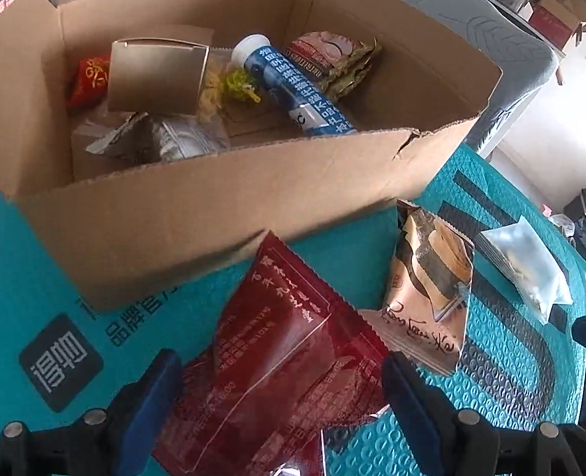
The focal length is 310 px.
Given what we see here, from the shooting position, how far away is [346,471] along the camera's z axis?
114 mm

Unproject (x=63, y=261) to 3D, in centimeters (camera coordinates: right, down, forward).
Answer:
(-7.7, 0.6, 8.3)

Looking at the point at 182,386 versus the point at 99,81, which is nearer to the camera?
the point at 182,386

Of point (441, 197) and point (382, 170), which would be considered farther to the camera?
point (441, 197)

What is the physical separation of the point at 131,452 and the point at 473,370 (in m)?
0.191

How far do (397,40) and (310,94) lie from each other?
0.093 metres

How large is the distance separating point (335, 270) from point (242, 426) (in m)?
0.102

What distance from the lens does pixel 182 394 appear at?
99mm

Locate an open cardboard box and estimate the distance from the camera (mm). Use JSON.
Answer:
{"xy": [199, 201], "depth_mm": 95}

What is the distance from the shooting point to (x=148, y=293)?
136 millimetres

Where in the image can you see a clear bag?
(523, 267)

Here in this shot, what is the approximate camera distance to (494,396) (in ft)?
0.503

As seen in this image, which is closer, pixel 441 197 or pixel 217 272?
pixel 217 272

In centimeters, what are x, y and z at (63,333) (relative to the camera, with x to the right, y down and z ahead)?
(-11.1, 4.4, 11.5)

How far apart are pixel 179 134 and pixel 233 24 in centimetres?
20.4

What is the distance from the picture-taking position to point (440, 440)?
6.1 centimetres

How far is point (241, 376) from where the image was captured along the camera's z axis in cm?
10.4

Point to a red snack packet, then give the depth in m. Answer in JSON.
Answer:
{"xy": [275, 383], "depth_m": 0.105}

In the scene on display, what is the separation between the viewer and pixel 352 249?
0.185 m

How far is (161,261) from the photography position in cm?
11.6

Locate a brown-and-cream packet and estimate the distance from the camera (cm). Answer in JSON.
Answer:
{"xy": [429, 287], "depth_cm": 15.8}
